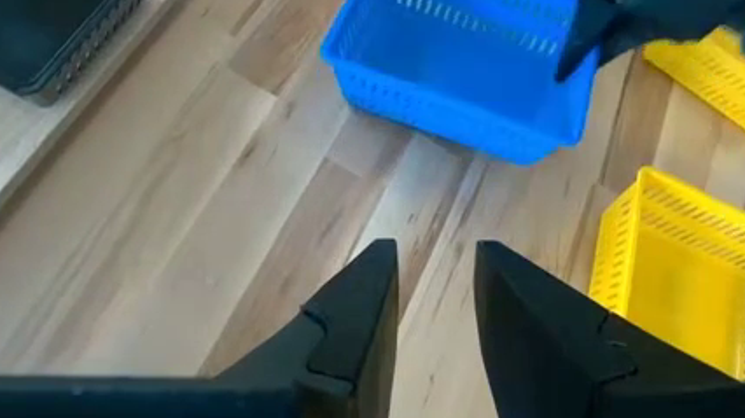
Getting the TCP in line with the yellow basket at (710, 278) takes 22.7 centimetres to the right and 16.6 centimetres down.
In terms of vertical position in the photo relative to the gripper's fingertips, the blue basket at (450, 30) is further up.
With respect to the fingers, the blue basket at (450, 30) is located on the right.
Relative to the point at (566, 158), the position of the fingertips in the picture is lower.
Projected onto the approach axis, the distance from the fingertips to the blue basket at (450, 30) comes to 33.9 centimetres.
